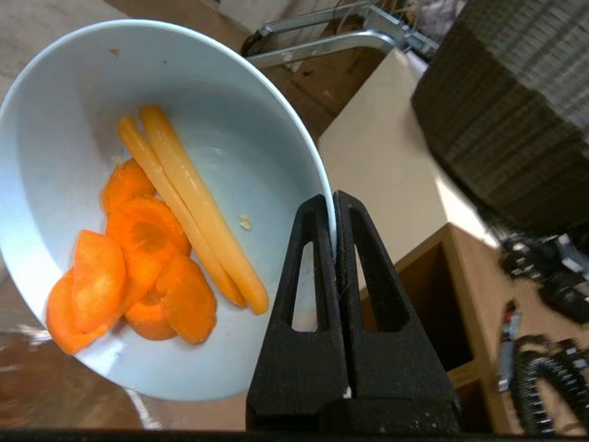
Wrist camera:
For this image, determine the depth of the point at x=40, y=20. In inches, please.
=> 40.6 inches.
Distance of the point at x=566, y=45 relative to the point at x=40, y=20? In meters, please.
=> 1.185 meters.
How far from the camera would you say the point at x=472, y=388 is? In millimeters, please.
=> 376 millimeters.
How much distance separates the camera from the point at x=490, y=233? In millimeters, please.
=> 521 millimeters.
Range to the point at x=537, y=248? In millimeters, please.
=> 504 millimeters.
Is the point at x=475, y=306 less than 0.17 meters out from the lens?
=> No.
